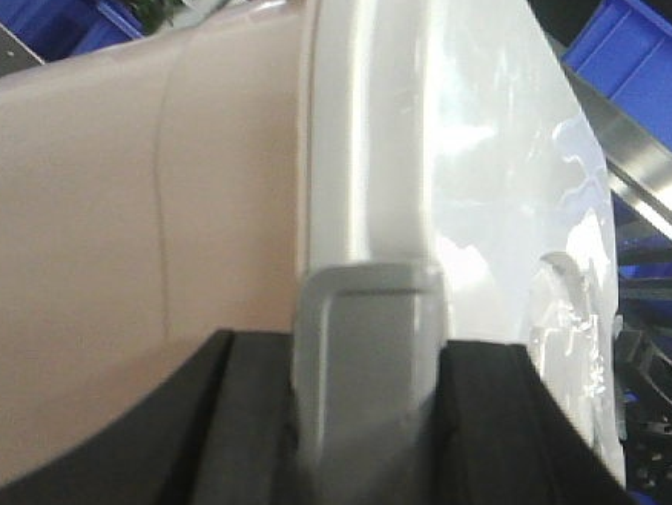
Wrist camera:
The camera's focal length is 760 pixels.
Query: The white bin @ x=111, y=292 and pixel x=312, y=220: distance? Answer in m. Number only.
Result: 0.060
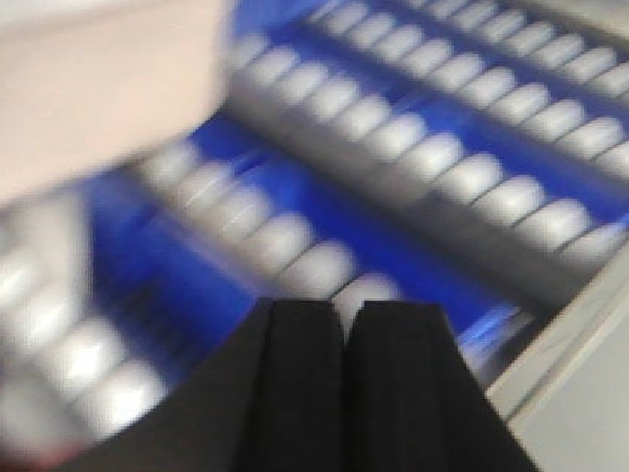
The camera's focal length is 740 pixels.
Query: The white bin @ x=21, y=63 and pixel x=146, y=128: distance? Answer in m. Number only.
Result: 0.111
